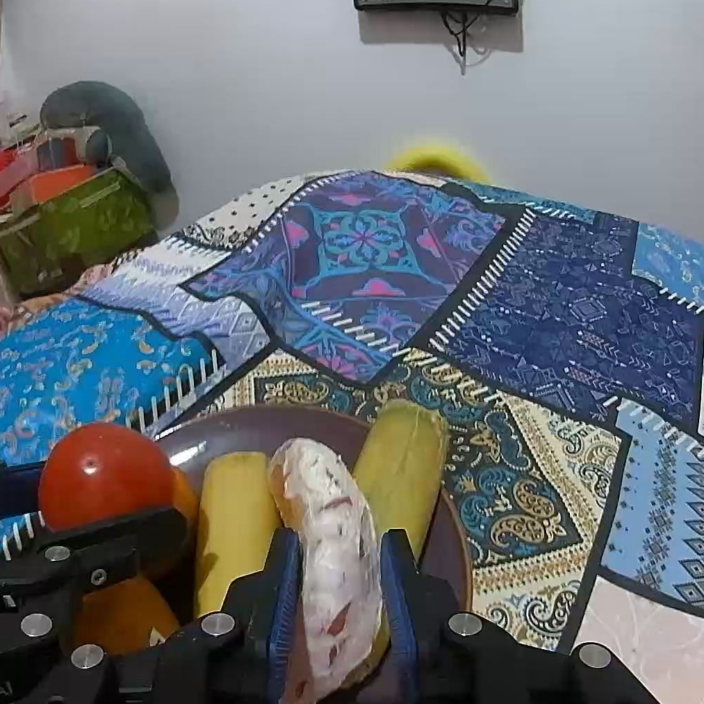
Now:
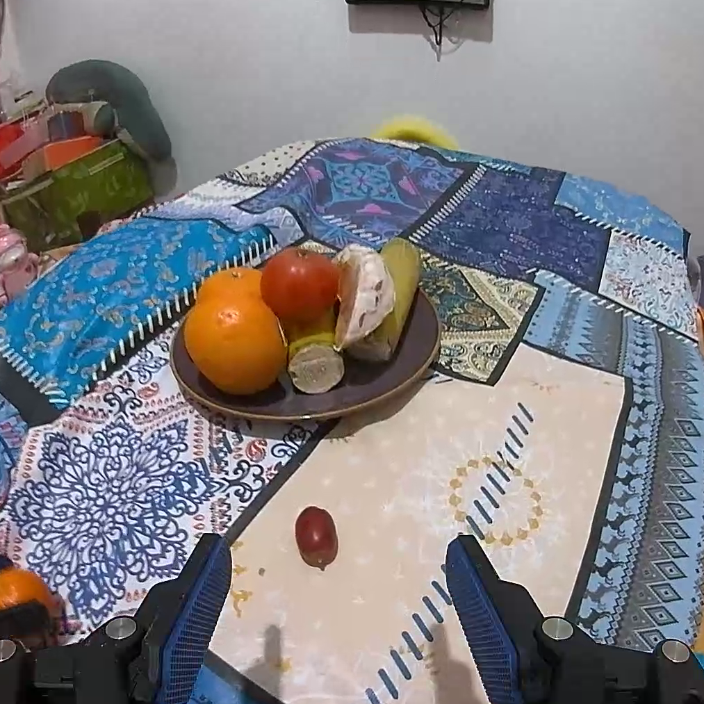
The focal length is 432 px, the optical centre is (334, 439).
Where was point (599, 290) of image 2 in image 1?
[698, 428]
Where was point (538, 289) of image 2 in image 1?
[621, 440]
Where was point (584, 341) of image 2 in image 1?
[687, 555]
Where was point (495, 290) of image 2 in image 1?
[561, 447]
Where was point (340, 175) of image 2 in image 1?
[334, 231]
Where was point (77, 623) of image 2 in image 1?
out of view
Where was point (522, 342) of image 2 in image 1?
[601, 575]
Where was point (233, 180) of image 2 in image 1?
[192, 239]
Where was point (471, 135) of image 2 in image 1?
[504, 165]
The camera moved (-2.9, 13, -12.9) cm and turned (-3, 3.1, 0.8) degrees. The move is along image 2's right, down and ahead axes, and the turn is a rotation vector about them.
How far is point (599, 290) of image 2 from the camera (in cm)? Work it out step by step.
In image 1: (698, 428)
Lens distortion: too large to triangulate
Depth by eye ≈ 36.2 cm
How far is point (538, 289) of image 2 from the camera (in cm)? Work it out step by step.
In image 1: (621, 440)
Lens distortion: too large to triangulate
Depth by eye ≈ 36.2 cm
